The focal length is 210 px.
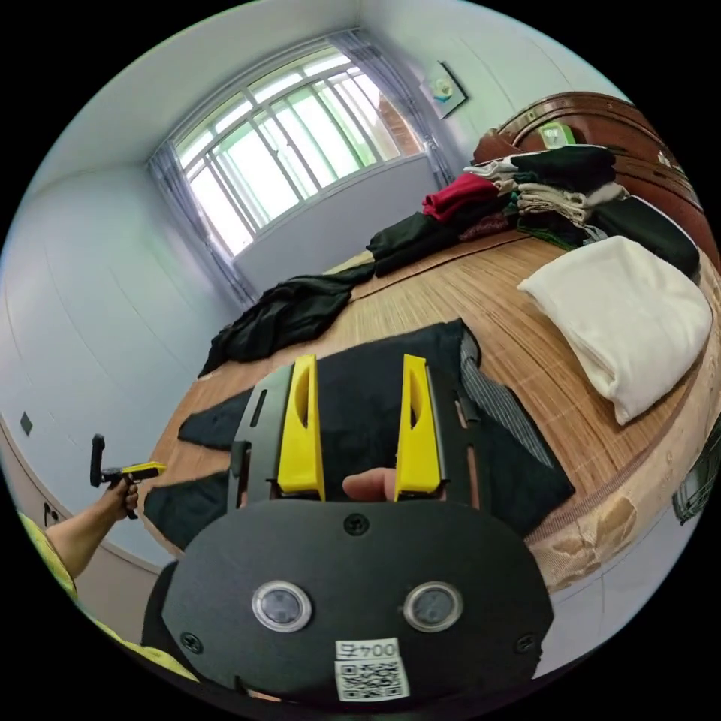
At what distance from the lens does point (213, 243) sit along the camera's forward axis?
188.3 cm

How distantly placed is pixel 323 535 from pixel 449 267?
75.3 cm

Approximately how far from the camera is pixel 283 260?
6.818 feet

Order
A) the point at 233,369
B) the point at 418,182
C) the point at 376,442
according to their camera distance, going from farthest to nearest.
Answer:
the point at 418,182
the point at 233,369
the point at 376,442

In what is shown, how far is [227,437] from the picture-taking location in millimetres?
480

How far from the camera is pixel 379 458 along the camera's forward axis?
0.827 feet

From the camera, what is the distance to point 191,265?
5.760 feet

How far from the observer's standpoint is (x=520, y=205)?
496mm

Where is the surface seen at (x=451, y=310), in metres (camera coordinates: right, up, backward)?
(0.207, 0.131, -0.458)

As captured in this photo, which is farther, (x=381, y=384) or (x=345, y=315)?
(x=345, y=315)

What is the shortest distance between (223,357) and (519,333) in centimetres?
134.4

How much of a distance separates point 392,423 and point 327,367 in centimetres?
23.9

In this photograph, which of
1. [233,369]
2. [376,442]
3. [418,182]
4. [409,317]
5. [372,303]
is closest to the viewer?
[376,442]

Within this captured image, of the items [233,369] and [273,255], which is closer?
[233,369]

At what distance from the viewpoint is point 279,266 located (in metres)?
2.108

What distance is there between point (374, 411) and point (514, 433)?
0.627ft

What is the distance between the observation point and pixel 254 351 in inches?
32.73

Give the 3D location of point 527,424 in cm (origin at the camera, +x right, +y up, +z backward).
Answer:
(18.3, -6.5, -18.5)

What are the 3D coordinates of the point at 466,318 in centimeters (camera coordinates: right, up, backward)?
(22.2, 10.2, -41.1)

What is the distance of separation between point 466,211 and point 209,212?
2.892m

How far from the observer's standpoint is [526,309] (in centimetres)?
33.7

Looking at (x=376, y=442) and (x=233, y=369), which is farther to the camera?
(x=233, y=369)

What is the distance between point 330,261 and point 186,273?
164.6 cm
